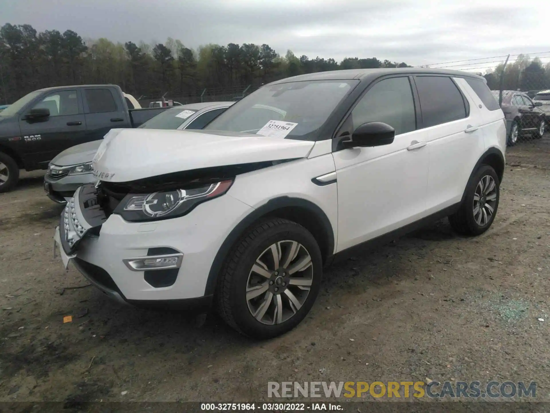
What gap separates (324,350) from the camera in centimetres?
262

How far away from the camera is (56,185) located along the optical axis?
214 inches

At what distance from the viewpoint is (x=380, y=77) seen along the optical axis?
3332 mm

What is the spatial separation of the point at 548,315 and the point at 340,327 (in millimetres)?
1476

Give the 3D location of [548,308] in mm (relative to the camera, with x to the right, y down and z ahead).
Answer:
(1982, 737, 3021)

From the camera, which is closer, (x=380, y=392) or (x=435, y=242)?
(x=380, y=392)

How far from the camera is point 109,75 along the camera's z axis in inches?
1762

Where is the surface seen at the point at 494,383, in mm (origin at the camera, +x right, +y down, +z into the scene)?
(1200, 968, 2285)

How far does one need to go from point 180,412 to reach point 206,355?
0.49 metres

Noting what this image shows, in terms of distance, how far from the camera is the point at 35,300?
11.3ft

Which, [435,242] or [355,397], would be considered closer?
[355,397]

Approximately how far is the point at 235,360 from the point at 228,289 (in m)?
0.48

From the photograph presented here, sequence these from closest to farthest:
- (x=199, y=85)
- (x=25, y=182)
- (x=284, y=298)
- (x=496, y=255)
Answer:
(x=284, y=298), (x=496, y=255), (x=25, y=182), (x=199, y=85)

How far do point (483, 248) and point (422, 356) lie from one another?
212 centimetres

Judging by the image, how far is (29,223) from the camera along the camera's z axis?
223 inches

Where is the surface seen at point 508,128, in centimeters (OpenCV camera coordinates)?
(666, -221, 1191)

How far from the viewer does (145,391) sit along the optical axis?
2309 millimetres

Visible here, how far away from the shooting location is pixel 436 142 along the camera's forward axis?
3.66m

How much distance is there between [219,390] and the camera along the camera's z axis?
229cm

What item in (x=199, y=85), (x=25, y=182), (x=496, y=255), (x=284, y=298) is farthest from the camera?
(x=199, y=85)

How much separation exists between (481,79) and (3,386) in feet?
16.4

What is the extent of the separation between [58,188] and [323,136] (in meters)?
4.07
